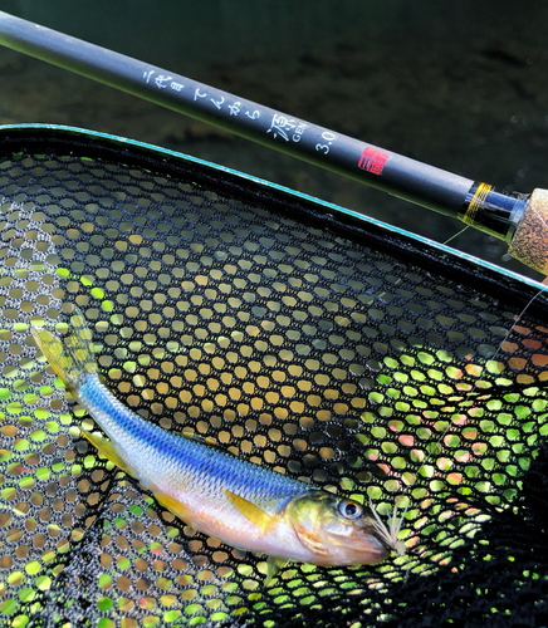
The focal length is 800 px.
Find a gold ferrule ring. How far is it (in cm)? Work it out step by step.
Position in the image: (476, 202)
Edges: (466, 224), (487, 184)
Size in the image = √((487 − 466)² + (224 − 184)²) = 45 px
Physical size ≈ 1.3 cm
Depth = focal length × physical size ÷ size in the image = 800 × 1.3 ÷ 45 = 23.1 cm
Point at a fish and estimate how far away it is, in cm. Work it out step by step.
Position in the image: (218, 477)
Edges: (32, 332), (373, 563)
Size in the image = √((373 − 32)² + (563 − 332)²) = 412 px
Physical size ≈ 11.8 cm
Depth = focal length × physical size ÷ size in the image = 800 × 11.8 ÷ 412 = 22.9 cm
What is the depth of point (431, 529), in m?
0.223
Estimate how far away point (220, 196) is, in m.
0.264
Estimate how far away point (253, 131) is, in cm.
24.8
